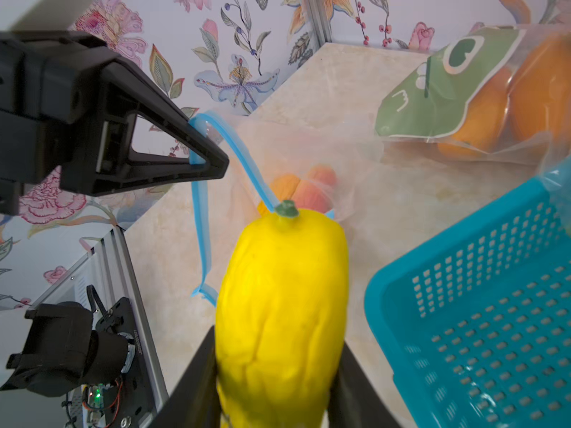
Which sits further from the lens, the spot at pixel (290,86) or the spot at pixel (114,296)?
spot at pixel (290,86)
Tell me the distance between the camera and the spot at pixel (34,150). Use centimetres.
8.7
Give me the depth of the spot at pixel (412,203). Use centimetres.
33.4
Could you work out the distance between the spot at pixel (34,150) and the spot at pixel (114,296)? Use centimetres.
48.4
Is the spot at pixel (68,294) nearer to the camera than the spot at pixel (439,360), or the other way round?
spot at pixel (439,360)
